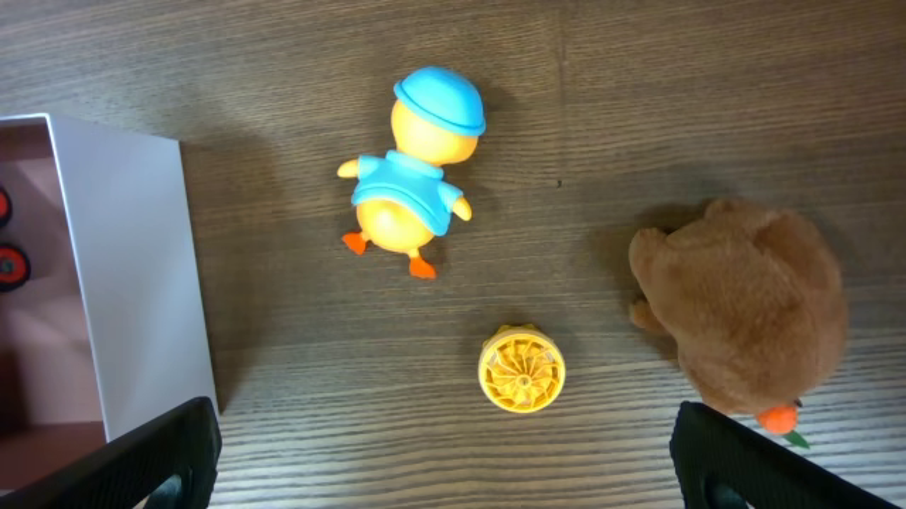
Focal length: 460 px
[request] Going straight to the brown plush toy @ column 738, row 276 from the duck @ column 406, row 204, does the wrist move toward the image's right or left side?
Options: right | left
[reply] right
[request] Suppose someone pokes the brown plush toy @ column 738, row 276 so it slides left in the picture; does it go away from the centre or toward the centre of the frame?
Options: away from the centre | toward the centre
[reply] toward the centre
